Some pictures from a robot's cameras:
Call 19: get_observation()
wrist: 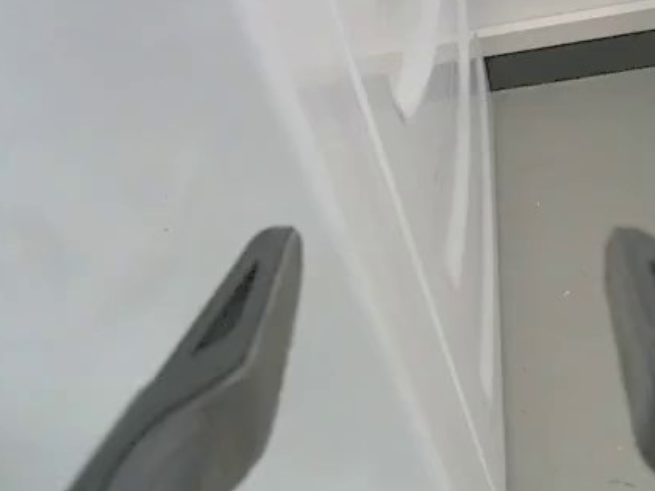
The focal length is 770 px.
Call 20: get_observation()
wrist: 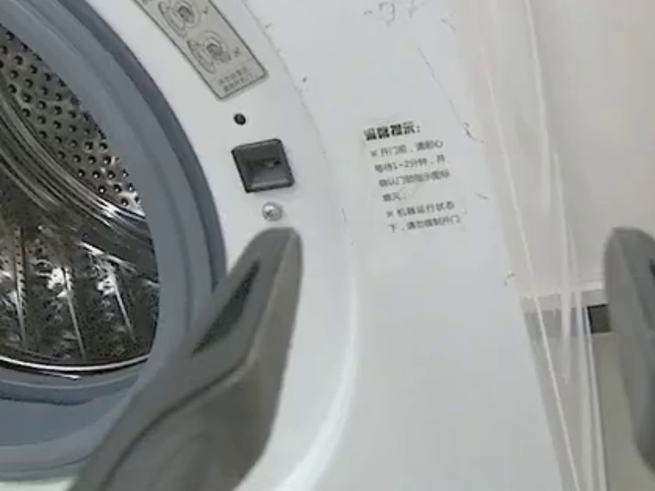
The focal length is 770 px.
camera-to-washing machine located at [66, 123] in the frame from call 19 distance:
0.190 meters
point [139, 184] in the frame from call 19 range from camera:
0.201 meters
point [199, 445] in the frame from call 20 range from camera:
0.081 meters
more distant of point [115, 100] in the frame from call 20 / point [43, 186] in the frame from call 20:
point [43, 186] in the frame from call 20
